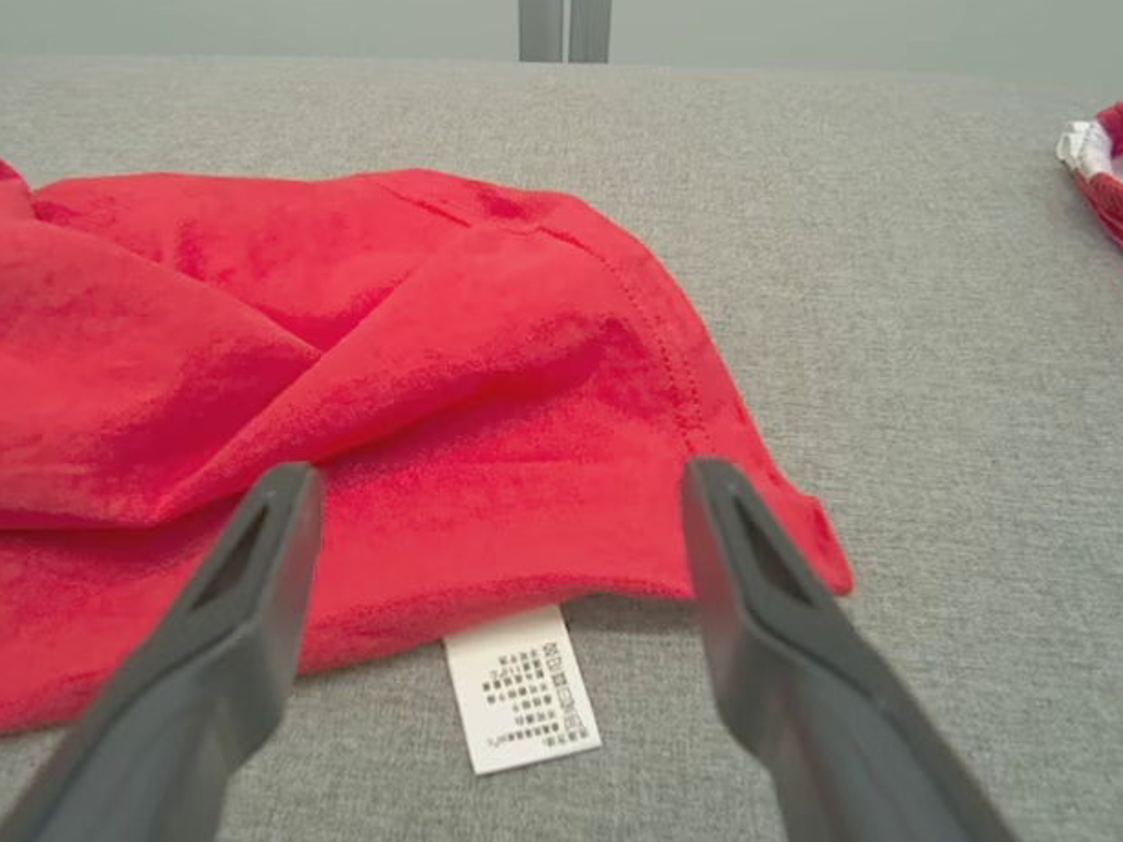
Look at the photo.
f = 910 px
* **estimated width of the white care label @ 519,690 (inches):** 1
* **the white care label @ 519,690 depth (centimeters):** 18
